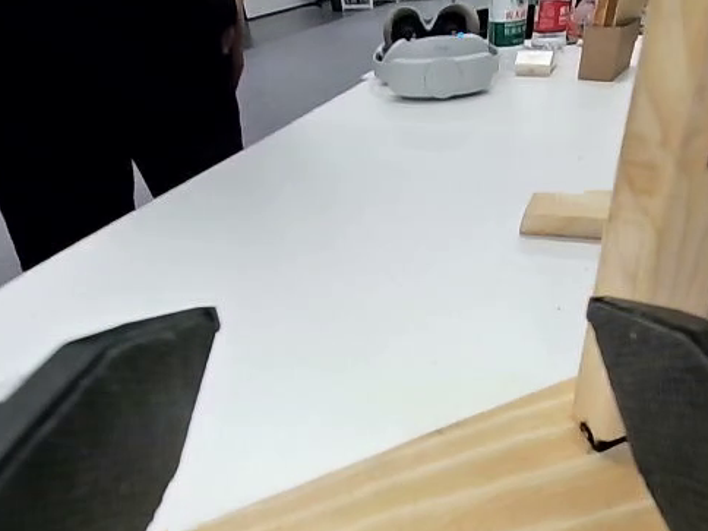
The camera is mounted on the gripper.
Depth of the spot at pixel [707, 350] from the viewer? approximately 2.5 inches
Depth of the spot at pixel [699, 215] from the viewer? approximately 4.6 inches
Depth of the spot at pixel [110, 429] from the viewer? approximately 2.5 inches
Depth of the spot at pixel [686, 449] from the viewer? approximately 2.5 inches
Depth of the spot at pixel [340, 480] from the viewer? approximately 7.2 inches
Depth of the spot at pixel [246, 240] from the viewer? approximately 16.6 inches
